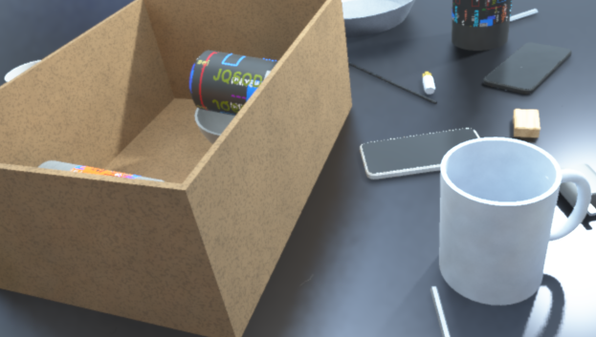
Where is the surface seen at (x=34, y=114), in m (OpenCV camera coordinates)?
(-0.298, -0.062, 0.576)

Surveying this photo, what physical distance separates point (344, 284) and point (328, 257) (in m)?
0.04

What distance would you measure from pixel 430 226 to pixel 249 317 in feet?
0.66

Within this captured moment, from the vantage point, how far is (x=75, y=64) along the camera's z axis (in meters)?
0.62

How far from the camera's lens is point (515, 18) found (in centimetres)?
88.3

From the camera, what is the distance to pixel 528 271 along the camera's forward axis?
418 mm

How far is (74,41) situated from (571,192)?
58.0 cm

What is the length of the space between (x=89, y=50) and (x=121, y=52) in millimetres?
62

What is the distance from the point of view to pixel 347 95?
2.328 ft

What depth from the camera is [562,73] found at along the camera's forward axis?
0.73m

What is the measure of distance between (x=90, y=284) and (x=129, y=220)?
0.12 meters

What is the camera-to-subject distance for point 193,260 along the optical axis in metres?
0.39

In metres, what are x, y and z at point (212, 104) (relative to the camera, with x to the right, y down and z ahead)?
(-0.102, -0.077, 0.612)

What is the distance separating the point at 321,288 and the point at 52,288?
0.857 ft

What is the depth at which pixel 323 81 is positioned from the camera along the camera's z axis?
1.981 feet

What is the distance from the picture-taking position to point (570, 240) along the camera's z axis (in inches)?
19.03

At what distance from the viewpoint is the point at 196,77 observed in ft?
1.97

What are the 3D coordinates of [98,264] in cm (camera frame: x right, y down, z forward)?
(-17.2, 8.3, 44.1)
